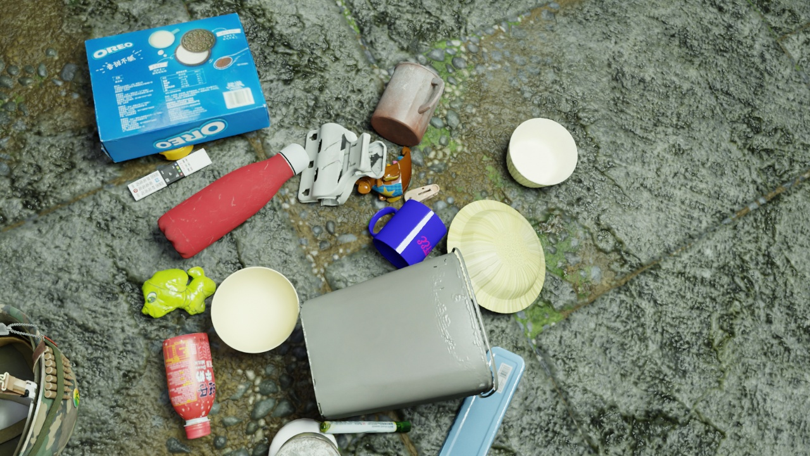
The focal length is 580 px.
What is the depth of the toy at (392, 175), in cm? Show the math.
Edge pixels: (357, 192), (410, 153)
Actual span across the line of sight: about 10.5 cm
Span in the image = sqrt((410 - 357)^2 + (192 - 153)^2) = 66 px
Distance = focal length * actual span / span in the image = 580 * 10.5 / 66 = 92.3 cm
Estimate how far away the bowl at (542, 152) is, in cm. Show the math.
Edge pixels: (507, 153), (577, 153)
Actual span across the line of sight: about 11.8 cm
Span in the image = 577 - 507 = 70 px
Distance = focal length * actual span / span in the image = 580 * 11.8 / 70 = 97.8 cm
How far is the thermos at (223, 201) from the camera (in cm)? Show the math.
Edge pixels: (169, 240), (305, 150)
Actual span across the line of sight: about 24.4 cm
Span in the image = sqrt((305 - 169)^2 + (240 - 150)^2) = 163 px
Distance = focal length * actual span / span in the image = 580 * 24.4 / 163 = 86.8 cm
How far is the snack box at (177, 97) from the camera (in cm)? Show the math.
Edge pixels: (94, 104), (257, 71)
Actual span across the line of sight: about 25.3 cm
Span in the image = sqrt((257 - 94)^2 + (104 - 71)^2) = 166 px
Distance = focal length * actual span / span in the image = 580 * 25.3 / 166 = 88.4 cm
